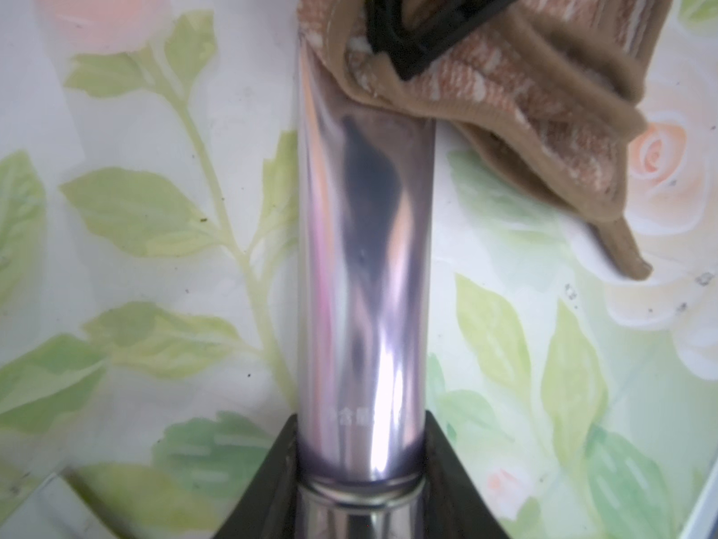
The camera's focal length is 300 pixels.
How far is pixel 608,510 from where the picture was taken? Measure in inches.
About 4.2 in
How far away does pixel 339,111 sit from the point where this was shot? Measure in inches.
About 3.5 in
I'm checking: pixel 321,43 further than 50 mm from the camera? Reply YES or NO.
YES
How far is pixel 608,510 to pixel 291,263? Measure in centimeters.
About 13.8 cm
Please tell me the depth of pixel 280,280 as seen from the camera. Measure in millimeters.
About 100 mm
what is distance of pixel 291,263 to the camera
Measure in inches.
About 4.0 in
